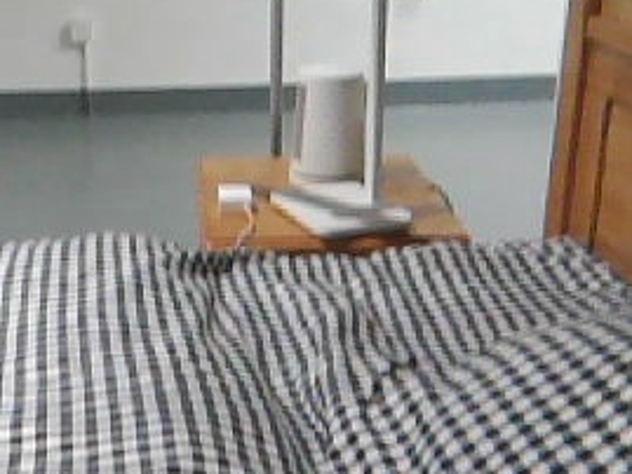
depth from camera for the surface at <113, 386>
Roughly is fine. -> 1.0 metres
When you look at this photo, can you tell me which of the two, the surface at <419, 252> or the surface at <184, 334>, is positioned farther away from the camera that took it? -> The surface at <419, 252>
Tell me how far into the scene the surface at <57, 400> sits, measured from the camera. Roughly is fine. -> 1.0 metres
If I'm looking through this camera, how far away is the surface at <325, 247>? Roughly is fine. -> 1.7 metres
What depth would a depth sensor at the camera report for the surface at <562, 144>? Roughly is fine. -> 1.6 metres
